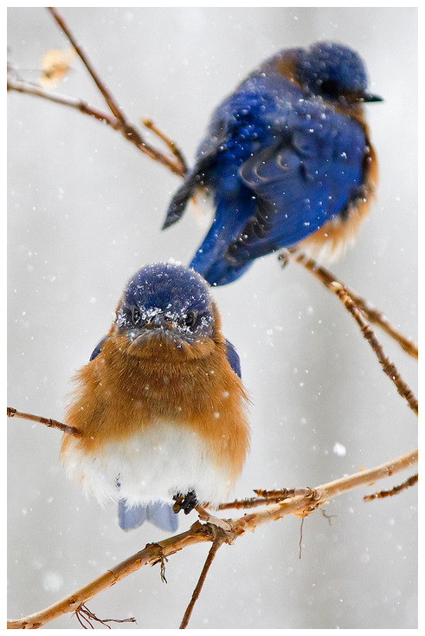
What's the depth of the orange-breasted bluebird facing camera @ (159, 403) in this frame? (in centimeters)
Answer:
~40.3 centimeters
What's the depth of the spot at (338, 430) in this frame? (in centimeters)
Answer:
~49.1 centimeters
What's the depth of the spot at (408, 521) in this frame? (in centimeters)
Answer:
~46.4 centimeters
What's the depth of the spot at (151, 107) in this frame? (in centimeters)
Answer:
~46.2 centimeters
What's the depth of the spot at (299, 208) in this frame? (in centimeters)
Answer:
~46.3 centimeters
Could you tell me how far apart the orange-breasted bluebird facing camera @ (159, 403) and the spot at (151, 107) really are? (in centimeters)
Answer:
~15.5 centimeters
